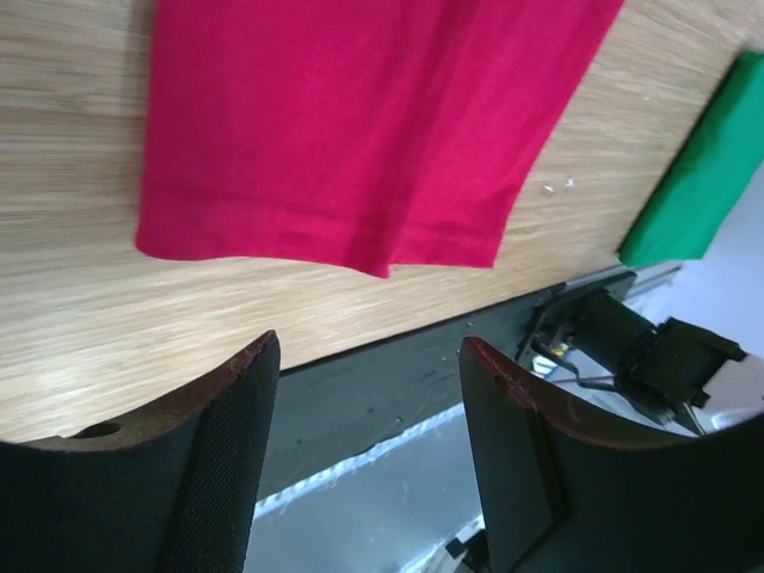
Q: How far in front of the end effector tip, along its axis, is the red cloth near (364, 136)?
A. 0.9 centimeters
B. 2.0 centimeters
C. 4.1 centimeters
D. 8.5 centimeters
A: D
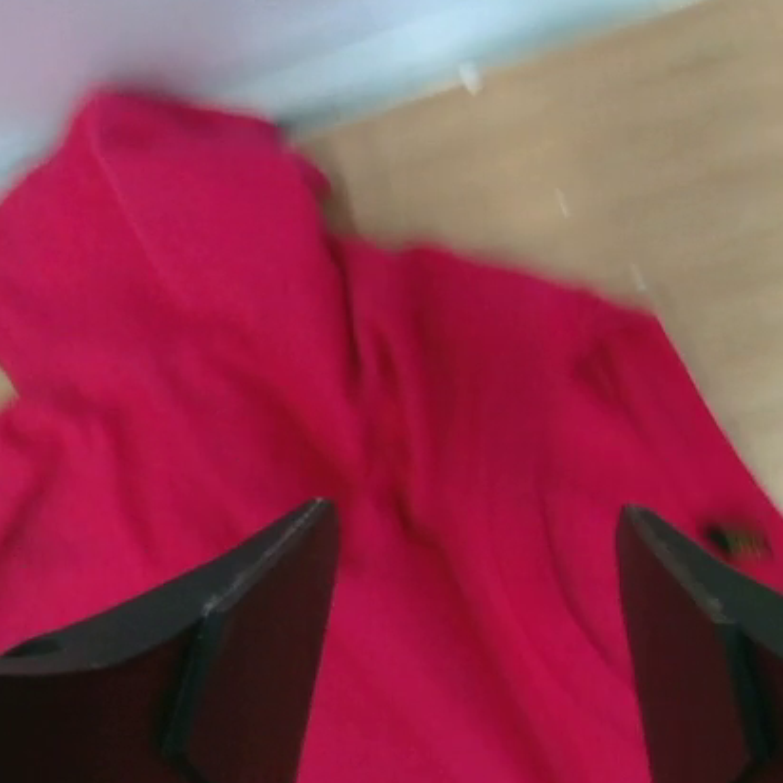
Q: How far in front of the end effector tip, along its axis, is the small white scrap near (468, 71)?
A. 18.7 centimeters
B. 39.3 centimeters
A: A
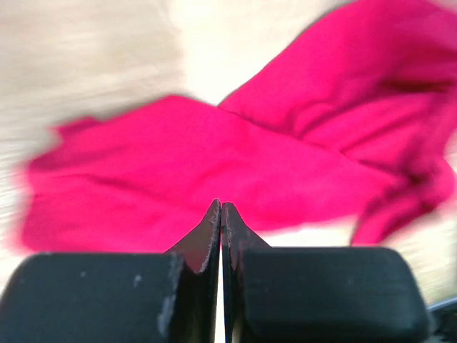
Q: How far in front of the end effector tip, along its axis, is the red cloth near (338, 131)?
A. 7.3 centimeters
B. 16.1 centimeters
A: B
